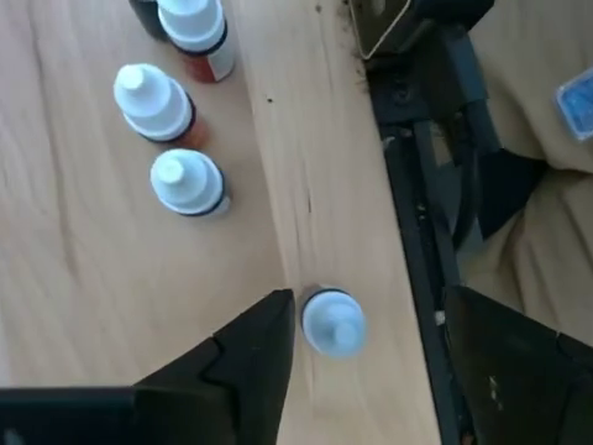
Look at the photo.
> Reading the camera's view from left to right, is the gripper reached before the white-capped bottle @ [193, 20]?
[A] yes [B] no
B
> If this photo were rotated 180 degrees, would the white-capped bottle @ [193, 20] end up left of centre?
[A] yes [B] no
B
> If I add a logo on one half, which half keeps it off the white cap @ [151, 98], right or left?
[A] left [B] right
B
